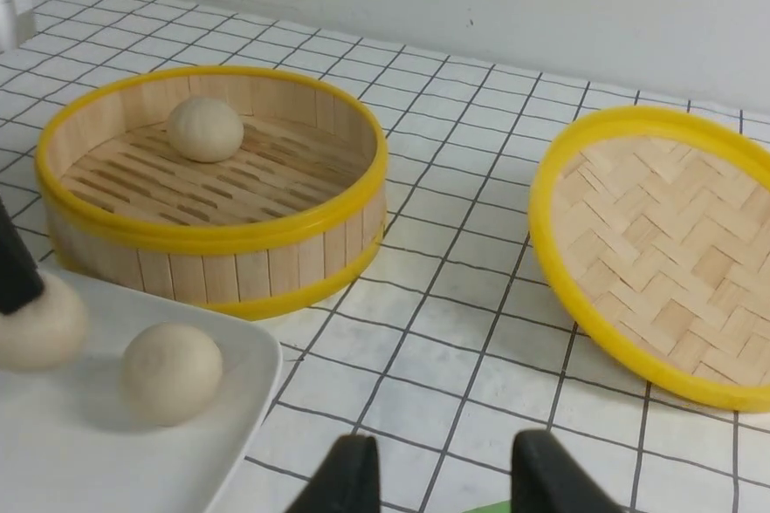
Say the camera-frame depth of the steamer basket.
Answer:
approx. 44.0 cm
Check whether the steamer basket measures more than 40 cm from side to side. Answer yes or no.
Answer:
no
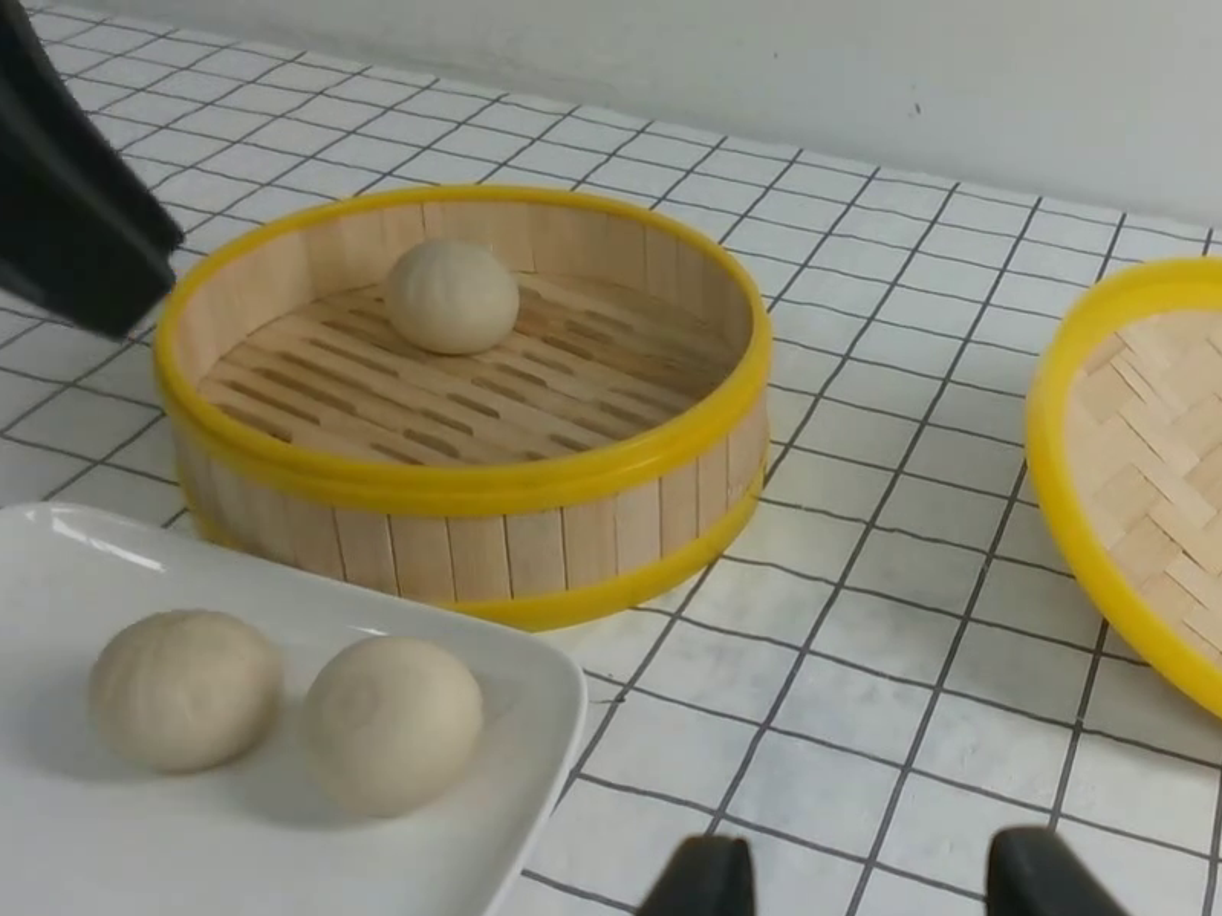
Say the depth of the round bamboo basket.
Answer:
approx. 44.0 cm
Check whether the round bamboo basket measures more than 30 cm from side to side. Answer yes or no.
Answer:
no
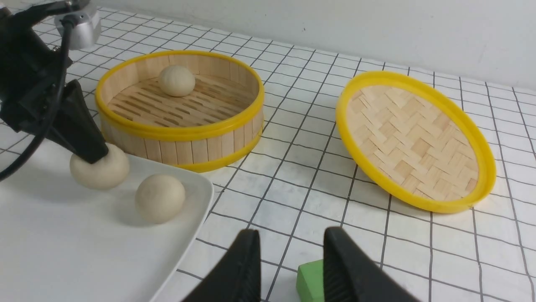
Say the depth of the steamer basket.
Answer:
approx. 43.9 cm
